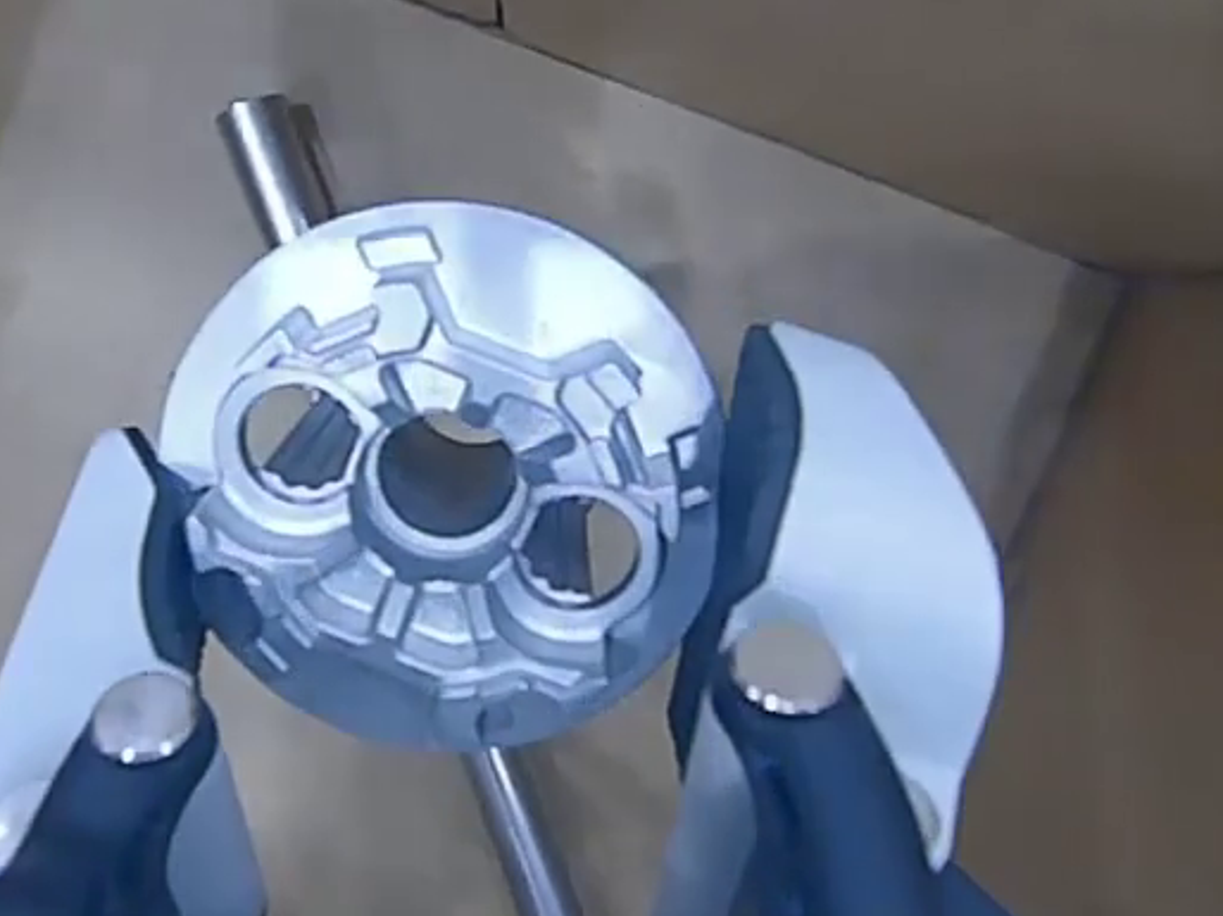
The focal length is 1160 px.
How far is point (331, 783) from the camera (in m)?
0.271
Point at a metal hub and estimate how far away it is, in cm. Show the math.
Location: (481, 358)
Endpoints: (370, 210), (537, 738)
Size in pixels = √((537 - 370)² + (738 - 210)²) = 554 px
Real size ≈ 5.5 cm
Distance from the camera = focal length · real size / size in pixels = 1160 · 5.5 / 554 = 11.5 cm
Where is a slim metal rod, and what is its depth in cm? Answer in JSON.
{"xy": [270, 139], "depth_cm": 23.9}
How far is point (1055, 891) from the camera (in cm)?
20.2
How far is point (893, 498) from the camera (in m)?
0.101
